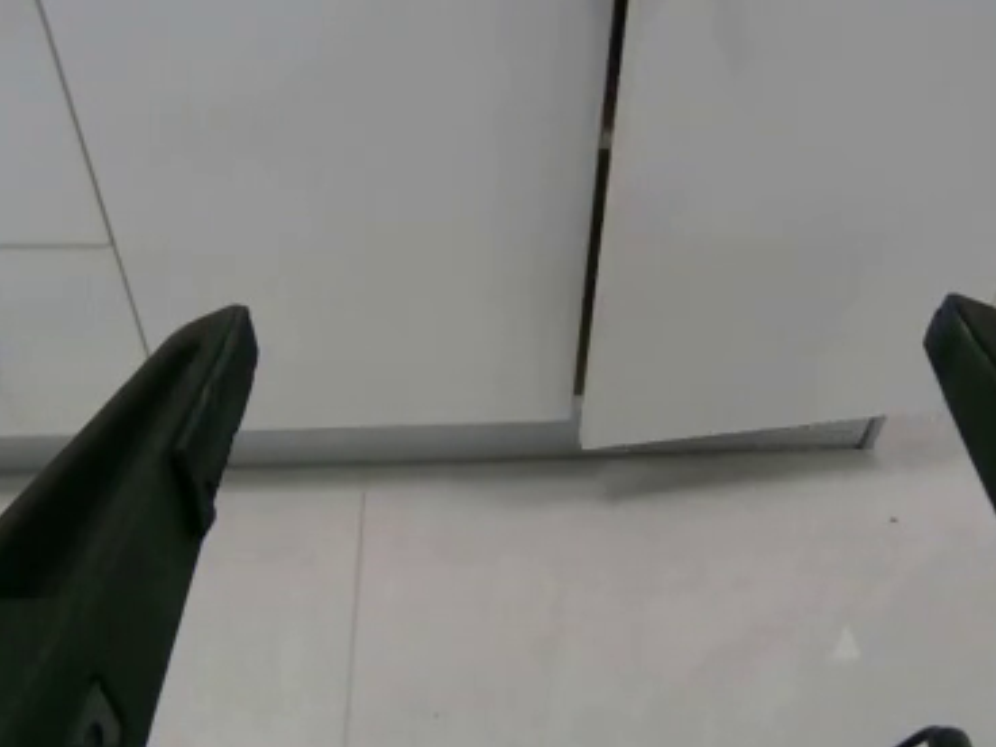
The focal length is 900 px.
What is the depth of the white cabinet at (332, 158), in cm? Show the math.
Physical size ≈ 37.1 cm
Endpoints: (93, 158), (594, 158)
Size in the image = 594 − 93 = 501 px
Distance from the camera = focal length × physical size / size in the image = 900 × 37.1 / 501 = 66.6 cm
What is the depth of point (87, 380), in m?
0.784
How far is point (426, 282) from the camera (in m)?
0.743
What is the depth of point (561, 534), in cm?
89.2
